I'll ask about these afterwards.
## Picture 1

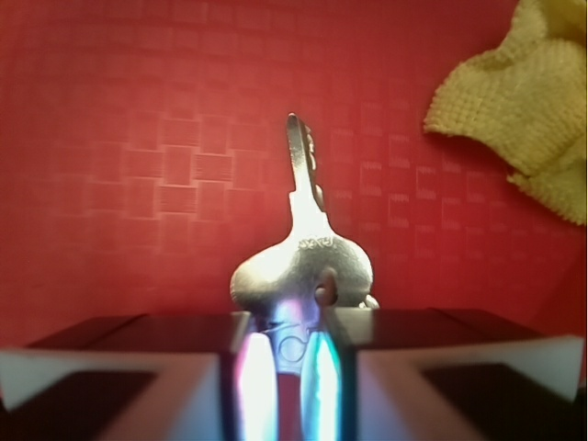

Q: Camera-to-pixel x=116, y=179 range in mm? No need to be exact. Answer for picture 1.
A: About 75mm.
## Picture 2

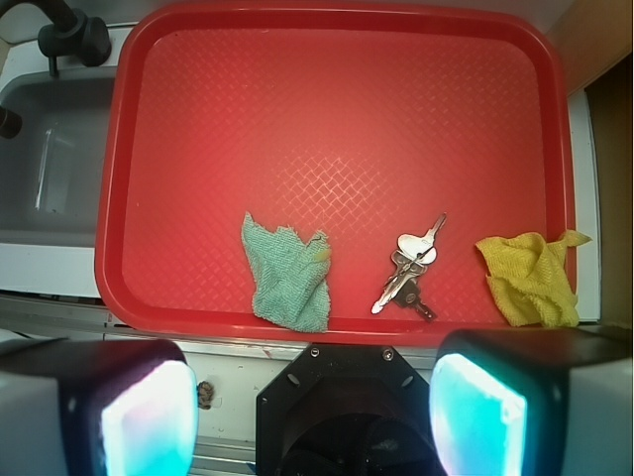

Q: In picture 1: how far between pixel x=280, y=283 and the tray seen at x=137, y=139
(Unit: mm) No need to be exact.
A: About 52mm.
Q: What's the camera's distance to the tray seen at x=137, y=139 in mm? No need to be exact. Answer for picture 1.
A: About 77mm.
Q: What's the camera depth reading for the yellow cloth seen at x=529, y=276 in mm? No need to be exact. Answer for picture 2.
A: About 255mm.
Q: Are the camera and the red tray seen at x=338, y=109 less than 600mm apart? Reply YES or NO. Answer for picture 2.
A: YES.
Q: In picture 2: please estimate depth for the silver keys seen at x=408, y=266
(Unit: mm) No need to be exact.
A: About 279mm.
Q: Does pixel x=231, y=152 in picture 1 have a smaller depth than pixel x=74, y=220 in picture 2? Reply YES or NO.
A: YES.
